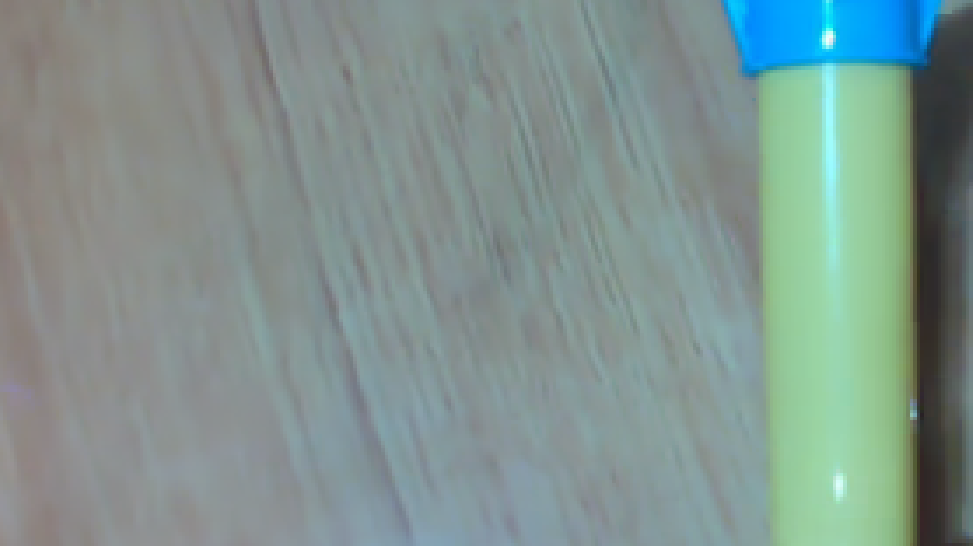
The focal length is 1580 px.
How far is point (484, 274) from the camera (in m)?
0.301
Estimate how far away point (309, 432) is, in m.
0.297
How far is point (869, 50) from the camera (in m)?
0.170
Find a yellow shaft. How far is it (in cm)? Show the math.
Location: (834, 106)
Endpoints: (766, 391), (913, 386)
Size in pixels = sqrt((913 - 766)^2 + (391 - 386)^2) = 147 px
Actual size ≈ 1.6 cm
Distance = focal length * actual size / size in pixels = 1580 * 1.6 / 147 = 17.2 cm
